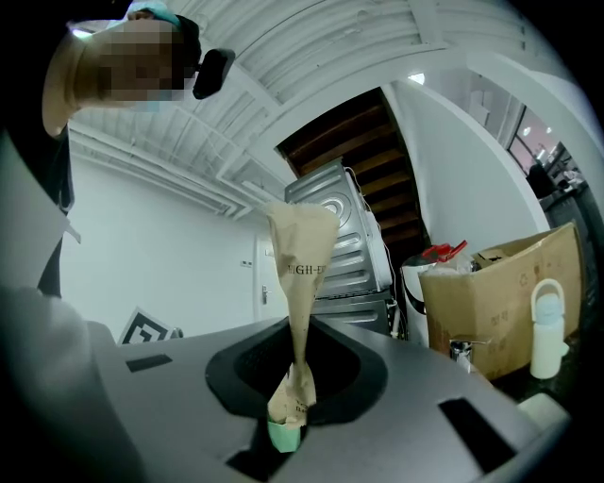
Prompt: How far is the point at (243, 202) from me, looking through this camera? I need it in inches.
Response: Around 75.4 inches.

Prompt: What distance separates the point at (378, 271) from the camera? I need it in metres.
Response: Around 0.591 metres.

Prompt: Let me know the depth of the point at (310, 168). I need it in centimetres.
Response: Around 155.4 centimetres.

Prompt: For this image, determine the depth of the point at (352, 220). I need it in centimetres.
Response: Around 69.1 centimetres.

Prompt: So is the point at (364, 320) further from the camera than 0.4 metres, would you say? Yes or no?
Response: Yes.

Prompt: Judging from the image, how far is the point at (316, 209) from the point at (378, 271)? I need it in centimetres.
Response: Around 61.8 centimetres.

